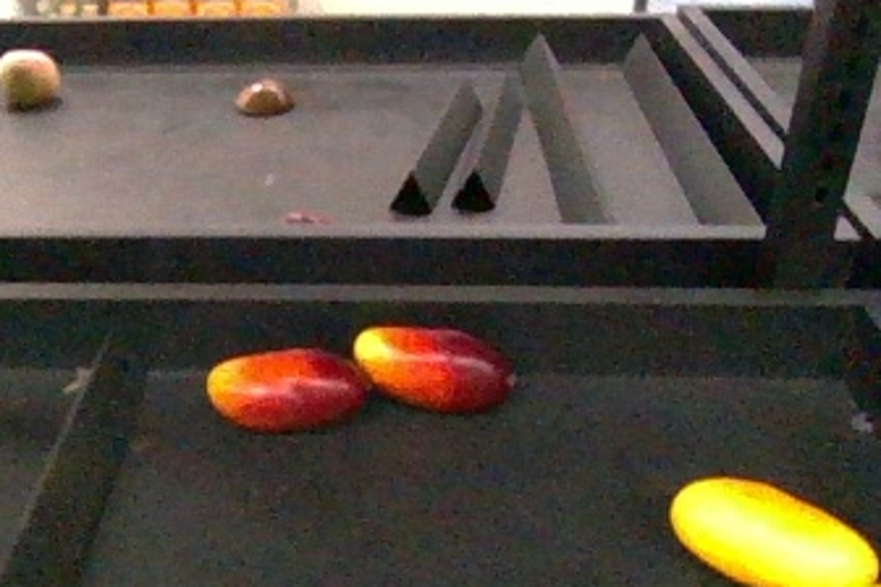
Based on the photo, the length of the yellow fruit near (756, 533) is estimated at 12.2 centimetres.
The longest side of the mango near (289, 389) is approximately 12.3 centimetres.
The yellow fruit near (756, 533) appears at a camera distance of 63.6 centimetres.
The yellow fruit near (756, 533) measures 6.0 centimetres across.
Width-wise, the mango near (289, 389) comes in at 6.4 centimetres.
The mango near (289, 389) sits 79.0 centimetres from the camera.
